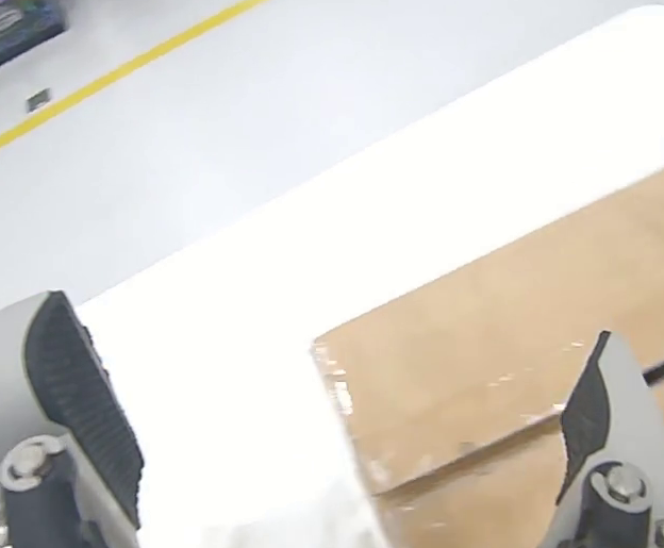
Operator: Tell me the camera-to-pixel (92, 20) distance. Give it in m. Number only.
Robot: 2.459
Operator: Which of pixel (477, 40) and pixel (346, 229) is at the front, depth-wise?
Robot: pixel (346, 229)
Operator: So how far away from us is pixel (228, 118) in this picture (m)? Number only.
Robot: 1.781
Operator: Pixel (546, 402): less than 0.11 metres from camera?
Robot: nope
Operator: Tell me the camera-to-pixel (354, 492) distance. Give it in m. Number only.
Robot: 0.437
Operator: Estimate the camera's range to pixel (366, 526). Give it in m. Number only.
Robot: 0.419
